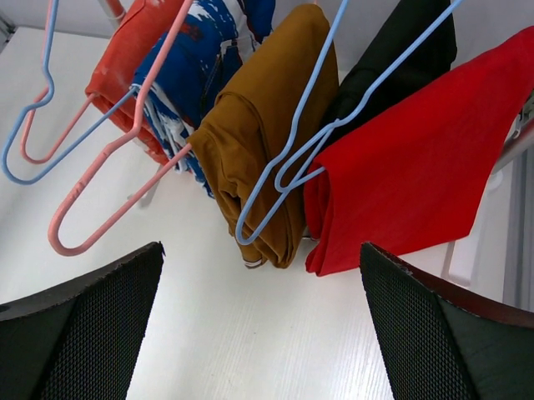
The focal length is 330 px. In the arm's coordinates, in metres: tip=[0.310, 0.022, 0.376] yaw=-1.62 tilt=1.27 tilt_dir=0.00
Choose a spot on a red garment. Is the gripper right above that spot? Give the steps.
Red garment: at (401, 185)
Going straight down, the gripper lands at: (293, 310)
Offset right in the picture ≈ 0.114 m
Offset up in the picture ≈ 0.094 m
Picture right, in the arm's axes = (cos(yaw), sin(yaw)) = (cos(-1.62), sin(-1.62)) = (-0.049, -0.999)
Picture up, in the arm's axes = (-sin(yaw), cos(yaw)) = (0.999, -0.049)
Move = offset right * picture right + offset up * picture up = 0.114 * (-0.049, -0.999) + 0.094 * (0.999, -0.049) = (0.088, -0.118) m
Goal = tip + move = (0.310, 0.022) + (0.088, -0.118) = (0.398, -0.096) m
Distance to move = sqrt(0.088^2 + (-0.118)^2) = 0.147 m
Lined up (within 0.02 m)? 0.147 >= 0.02, so no
